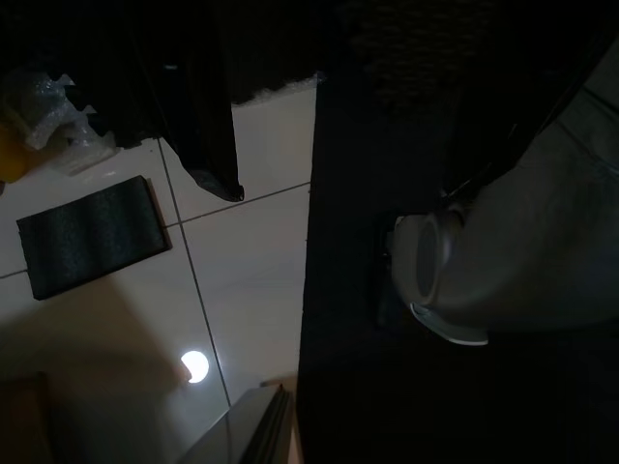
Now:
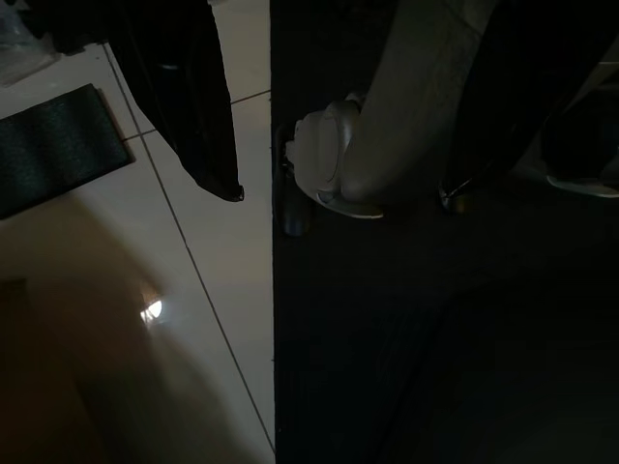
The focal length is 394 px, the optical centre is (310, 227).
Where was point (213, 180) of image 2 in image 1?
on the gripper
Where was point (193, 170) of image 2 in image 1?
on the gripper
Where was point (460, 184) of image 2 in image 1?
on the gripper
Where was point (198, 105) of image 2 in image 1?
on the gripper
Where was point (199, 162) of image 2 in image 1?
on the gripper
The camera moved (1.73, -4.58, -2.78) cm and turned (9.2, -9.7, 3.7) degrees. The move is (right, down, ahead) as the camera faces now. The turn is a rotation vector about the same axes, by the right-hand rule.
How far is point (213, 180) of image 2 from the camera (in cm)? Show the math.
In image 1: it moves with the camera, so can't triangulate
Estimated depth ≈ 8.8 cm
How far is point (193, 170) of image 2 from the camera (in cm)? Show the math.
In image 1: it moves with the camera, so can't triangulate
Estimated depth ≈ 9.5 cm
